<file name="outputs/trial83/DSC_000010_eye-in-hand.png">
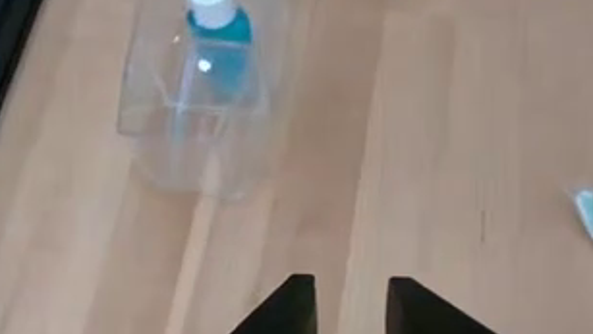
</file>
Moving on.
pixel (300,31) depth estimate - 42.2 cm
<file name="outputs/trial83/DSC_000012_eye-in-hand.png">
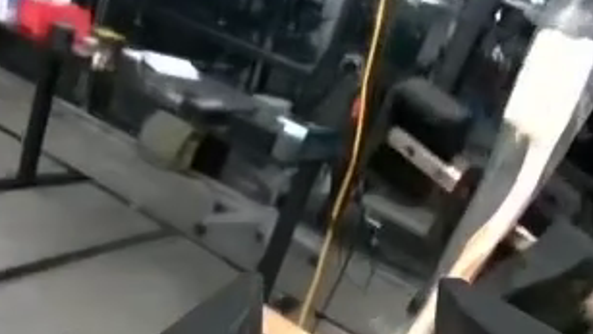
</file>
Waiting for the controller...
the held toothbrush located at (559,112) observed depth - 17.6 cm
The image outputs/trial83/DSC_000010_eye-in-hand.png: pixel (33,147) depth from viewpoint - 39.8 cm
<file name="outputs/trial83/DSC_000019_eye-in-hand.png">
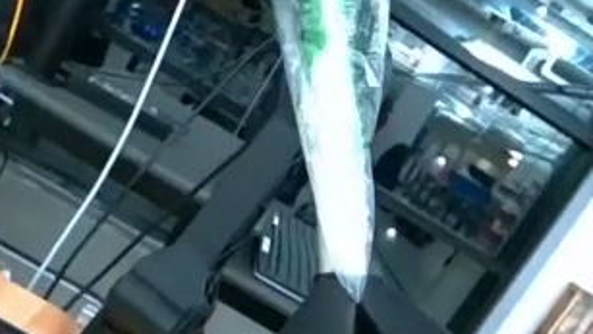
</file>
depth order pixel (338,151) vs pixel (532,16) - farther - Pixel (532,16)
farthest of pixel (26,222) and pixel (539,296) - Pixel (539,296)
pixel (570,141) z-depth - 351.7 cm
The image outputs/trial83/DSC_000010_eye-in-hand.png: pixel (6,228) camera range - 37.7 cm
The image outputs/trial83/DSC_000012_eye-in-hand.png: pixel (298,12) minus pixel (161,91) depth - 155.4 cm
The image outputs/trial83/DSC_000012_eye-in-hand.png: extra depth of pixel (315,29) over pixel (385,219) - 269.5 cm
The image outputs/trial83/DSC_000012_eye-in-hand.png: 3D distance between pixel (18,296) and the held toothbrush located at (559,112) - 232.6 cm
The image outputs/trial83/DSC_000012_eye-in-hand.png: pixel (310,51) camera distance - 379.2 cm
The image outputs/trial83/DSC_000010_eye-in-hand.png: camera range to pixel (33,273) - 36.5 cm
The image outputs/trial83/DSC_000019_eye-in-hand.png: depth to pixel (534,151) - 355.6 cm
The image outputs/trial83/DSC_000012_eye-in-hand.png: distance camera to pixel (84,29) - 262.8 cm
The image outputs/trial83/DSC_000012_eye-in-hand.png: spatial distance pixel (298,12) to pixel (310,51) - 24.4 cm
